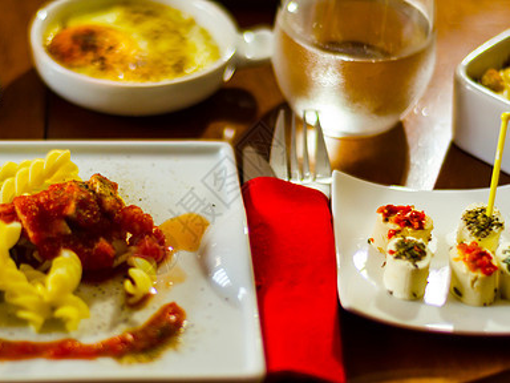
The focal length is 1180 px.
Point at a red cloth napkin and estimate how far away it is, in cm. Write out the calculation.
Pixel: (296, 278)
Edge pixels: (278, 180), (315, 379)
Size in pixels = √((315 − 278)² + (379 − 180)²) = 202 px
True size ≈ 11.9 cm
Distance from the camera = focal length × true size ÷ size in pixels = 1180 × 11.9 ÷ 202 = 69.5 cm
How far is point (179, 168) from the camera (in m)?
0.775
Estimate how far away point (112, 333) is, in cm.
65.0
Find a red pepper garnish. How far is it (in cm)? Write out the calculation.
Pixel: (403, 216)
Edge pixels: (376, 210), (424, 221)
Size in pixels = √((424 − 376)² + (221 − 210)²) = 49 px
True size ≈ 3.0 cm
Distance from the camera = focal length × true size ÷ size in pixels = 1180 × 3.0 ÷ 49 = 72.2 cm
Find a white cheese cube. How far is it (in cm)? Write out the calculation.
Pixel: (473, 274)
Edge pixels: (464, 242), (482, 305)
Size in pixels = √((482 − 464)² + (305 − 242)²) = 66 px
True size ≈ 3.7 cm
Distance from the camera = focal length × true size ÷ size in pixels = 1180 × 3.7 ÷ 66 = 66.2 cm
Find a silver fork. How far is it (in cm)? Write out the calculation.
Pixel: (290, 157)
Edge pixels: (279, 112), (328, 197)
Size in pixels = √((328 − 279)² + (197 − 112)²) = 98 px
True size ≈ 6.6 cm
Distance from the camera = focal length × true size ÷ size in pixels = 1180 × 6.6 ÷ 98 = 79.5 cm
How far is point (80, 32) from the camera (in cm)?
91.2
